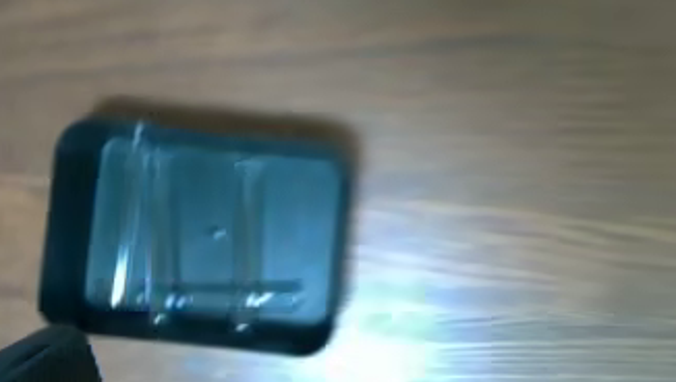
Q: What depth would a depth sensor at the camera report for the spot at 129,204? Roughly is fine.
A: about 47 centimetres
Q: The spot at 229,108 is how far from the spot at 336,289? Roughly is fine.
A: about 14 centimetres
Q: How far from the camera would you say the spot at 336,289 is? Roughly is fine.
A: about 46 centimetres
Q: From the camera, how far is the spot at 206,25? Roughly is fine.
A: about 47 centimetres
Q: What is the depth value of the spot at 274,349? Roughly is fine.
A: about 46 centimetres
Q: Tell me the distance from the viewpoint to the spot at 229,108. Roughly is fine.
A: about 47 centimetres
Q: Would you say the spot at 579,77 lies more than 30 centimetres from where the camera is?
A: yes
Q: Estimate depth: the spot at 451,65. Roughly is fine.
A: about 46 centimetres
